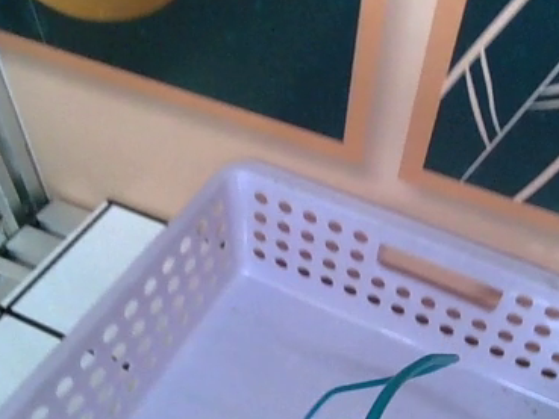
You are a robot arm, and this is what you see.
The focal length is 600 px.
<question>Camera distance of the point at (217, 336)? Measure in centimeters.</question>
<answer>About 34.3 cm.</answer>
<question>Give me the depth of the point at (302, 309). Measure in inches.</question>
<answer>Its depth is about 14.0 in.</answer>
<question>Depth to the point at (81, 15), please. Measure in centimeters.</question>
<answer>It's 32.3 cm away.</answer>
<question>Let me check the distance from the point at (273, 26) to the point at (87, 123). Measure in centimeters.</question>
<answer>The distance is about 15.8 cm.</answer>
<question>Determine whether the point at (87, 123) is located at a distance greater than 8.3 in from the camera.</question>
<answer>yep</answer>
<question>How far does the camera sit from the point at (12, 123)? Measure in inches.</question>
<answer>Roughly 15.9 in.</answer>
